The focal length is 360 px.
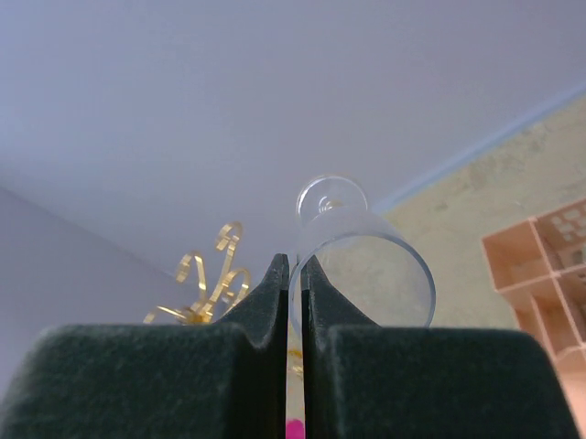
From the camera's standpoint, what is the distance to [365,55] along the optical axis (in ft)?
1.906

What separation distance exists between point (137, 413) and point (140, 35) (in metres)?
0.679

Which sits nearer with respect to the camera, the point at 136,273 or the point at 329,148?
the point at 329,148

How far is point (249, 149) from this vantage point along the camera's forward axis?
0.726 metres

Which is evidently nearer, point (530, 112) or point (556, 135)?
point (556, 135)

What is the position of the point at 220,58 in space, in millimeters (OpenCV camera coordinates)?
(-132, -278, 597)

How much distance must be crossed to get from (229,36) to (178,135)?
0.228 meters

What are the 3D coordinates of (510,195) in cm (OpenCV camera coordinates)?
(34.0, -4.7, 57.4)

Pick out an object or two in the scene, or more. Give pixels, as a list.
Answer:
- clear stemmed wine glass (366,274)

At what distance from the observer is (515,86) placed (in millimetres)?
603

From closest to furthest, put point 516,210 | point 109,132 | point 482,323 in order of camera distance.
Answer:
point 482,323
point 516,210
point 109,132

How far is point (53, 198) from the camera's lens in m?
0.859

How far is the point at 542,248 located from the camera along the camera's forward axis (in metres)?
0.407

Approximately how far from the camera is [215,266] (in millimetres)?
1020

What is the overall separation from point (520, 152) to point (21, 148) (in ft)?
3.204

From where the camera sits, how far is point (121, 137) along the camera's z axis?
723mm

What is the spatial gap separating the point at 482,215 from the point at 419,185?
0.573 feet

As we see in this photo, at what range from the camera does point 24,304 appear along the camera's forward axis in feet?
2.511
